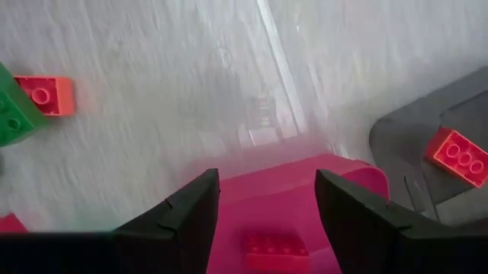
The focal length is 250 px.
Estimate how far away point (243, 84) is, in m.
0.238
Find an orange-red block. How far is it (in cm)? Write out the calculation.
Position in the image: (457, 155)
Edges: (450, 174), (469, 140)
Apparent size = sqrt((469 - 450)^2 + (174 - 140)^2) = 39 px
True size: about 3.7 cm
Distance = focal length * true size / apparent size = 250 * 3.7 / 39 = 23.7 cm
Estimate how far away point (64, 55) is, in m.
0.221
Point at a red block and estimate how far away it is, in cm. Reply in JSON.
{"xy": [278, 250], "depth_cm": 25.0}
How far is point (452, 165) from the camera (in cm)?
24.4
